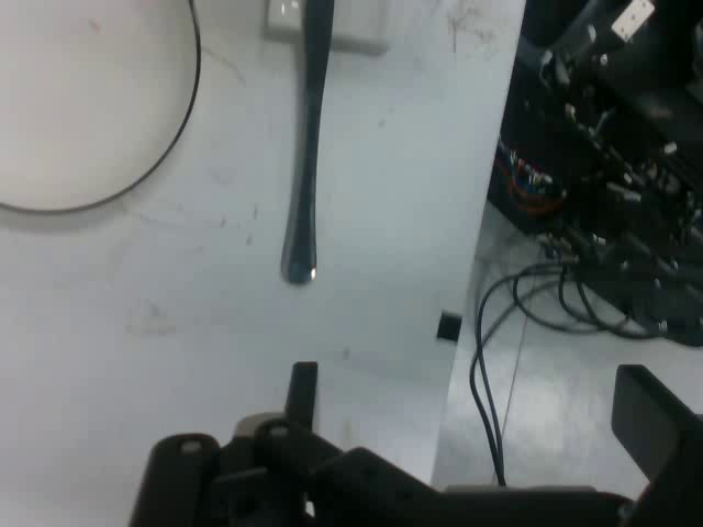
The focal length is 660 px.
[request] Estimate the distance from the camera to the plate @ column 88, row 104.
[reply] It's roughly 39.4 centimeters from the lens.
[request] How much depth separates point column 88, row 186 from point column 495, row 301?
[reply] Around 74.5 centimeters, I think.
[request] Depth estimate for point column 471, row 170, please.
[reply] 40.8 centimeters, roughly.
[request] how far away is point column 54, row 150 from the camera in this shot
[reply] It's roughly 39.6 centimeters from the lens.
